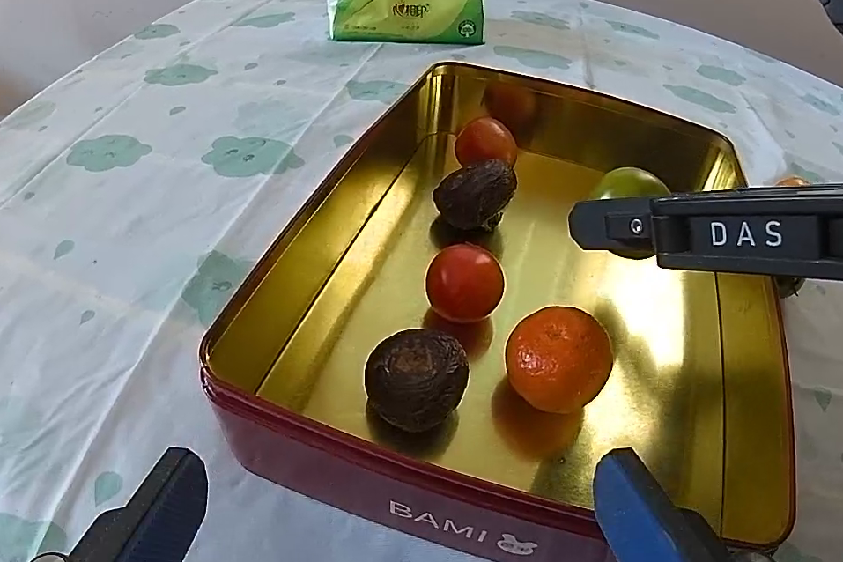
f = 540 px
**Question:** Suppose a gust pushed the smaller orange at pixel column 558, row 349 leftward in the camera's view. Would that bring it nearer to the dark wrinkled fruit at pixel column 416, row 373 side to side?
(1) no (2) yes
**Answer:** (2)

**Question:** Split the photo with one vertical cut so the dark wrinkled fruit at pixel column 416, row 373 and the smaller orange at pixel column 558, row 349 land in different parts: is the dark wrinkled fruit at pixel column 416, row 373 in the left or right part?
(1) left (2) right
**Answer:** (1)

